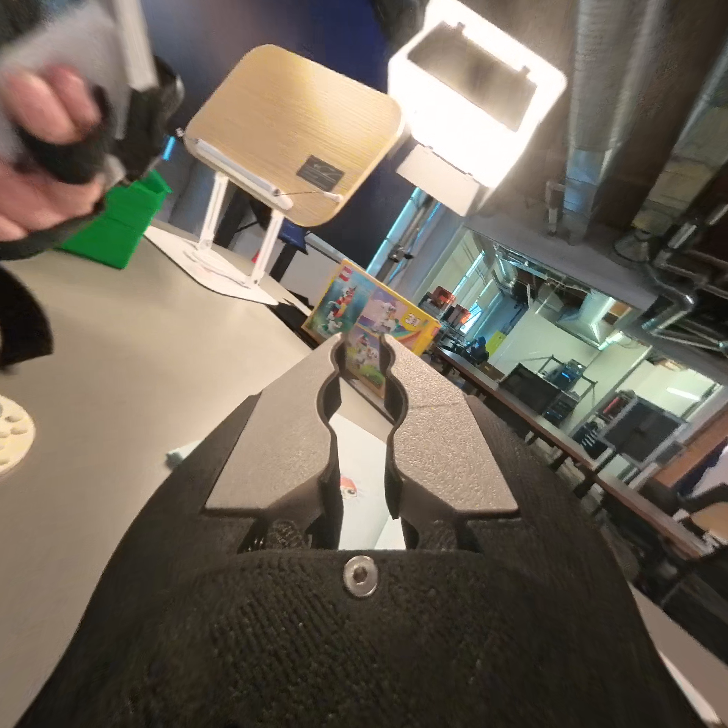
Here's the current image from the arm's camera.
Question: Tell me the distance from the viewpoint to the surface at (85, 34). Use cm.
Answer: 11.6 centimetres

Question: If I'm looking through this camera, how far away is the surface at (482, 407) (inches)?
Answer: 3.6 inches

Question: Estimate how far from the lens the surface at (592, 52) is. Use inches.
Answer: 74.8 inches

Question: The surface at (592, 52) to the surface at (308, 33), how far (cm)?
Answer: 186.9 centimetres

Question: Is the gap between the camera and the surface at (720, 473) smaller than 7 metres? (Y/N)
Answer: Y

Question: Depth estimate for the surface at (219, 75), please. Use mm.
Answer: 1146 millimetres

